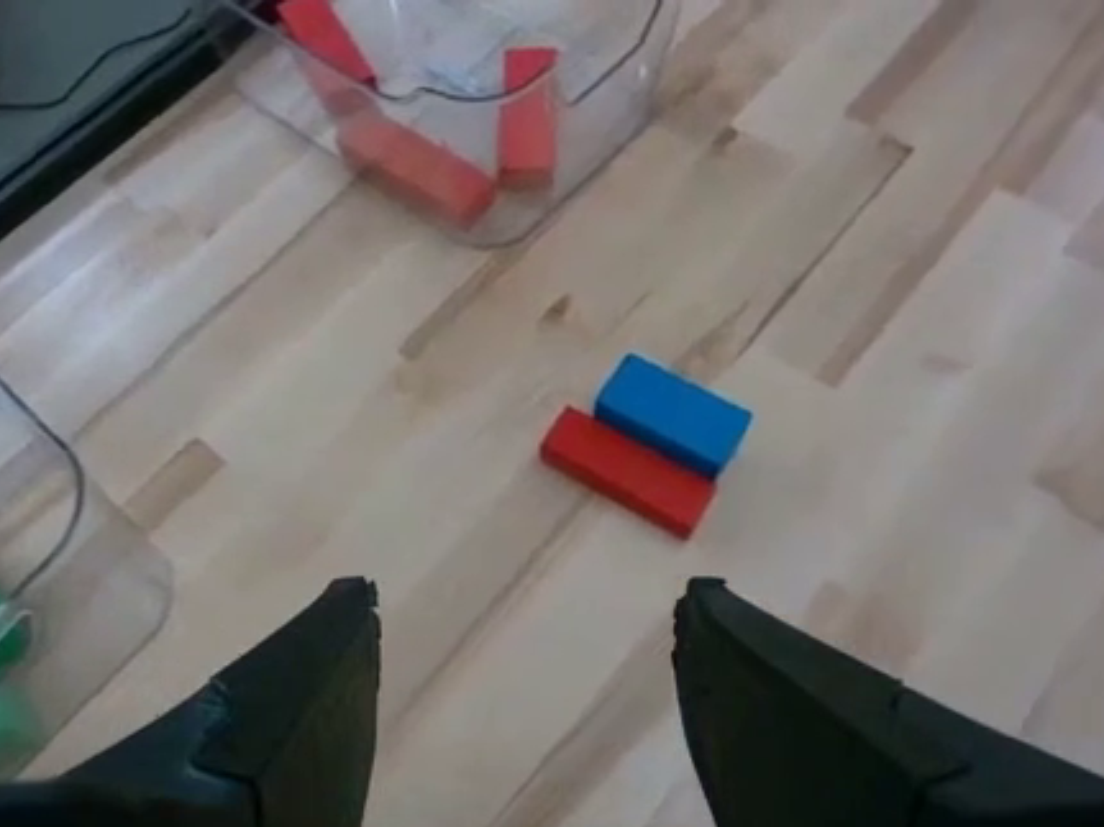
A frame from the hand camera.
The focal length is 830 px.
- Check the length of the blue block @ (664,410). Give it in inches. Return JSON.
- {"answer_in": 2.3}
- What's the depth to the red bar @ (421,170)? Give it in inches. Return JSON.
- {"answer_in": 16.9}
